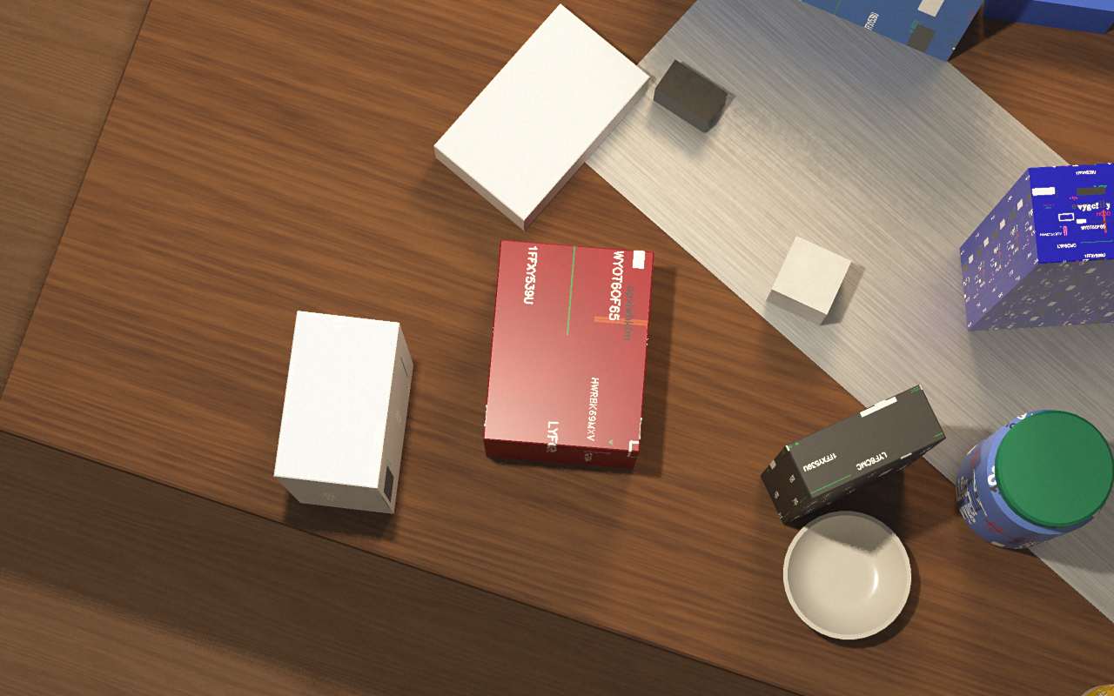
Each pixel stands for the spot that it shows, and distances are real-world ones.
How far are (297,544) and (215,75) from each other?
0.807 metres

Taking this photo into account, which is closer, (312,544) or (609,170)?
(609,170)

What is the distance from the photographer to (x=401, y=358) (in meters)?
1.395

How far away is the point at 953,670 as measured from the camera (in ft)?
4.806

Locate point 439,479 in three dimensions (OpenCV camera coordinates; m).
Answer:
(-0.080, 0.090, 1.485)

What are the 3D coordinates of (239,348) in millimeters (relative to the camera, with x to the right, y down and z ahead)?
(-219, 0, 1500)

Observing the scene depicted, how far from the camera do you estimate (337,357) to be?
1.342 metres

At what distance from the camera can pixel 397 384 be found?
138.5cm

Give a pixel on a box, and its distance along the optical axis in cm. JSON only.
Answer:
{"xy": [345, 412], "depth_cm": 133.6}

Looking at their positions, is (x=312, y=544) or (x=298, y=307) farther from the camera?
(x=312, y=544)

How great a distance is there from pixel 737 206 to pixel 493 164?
6.87 inches

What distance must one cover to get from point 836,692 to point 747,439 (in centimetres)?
18.1

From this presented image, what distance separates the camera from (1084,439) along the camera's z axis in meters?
1.360

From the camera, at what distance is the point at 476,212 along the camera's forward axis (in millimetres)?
1518

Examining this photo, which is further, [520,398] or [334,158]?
[334,158]

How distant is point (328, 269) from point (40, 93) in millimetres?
926

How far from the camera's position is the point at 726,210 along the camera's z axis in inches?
59.81

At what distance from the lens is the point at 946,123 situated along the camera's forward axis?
153.2cm
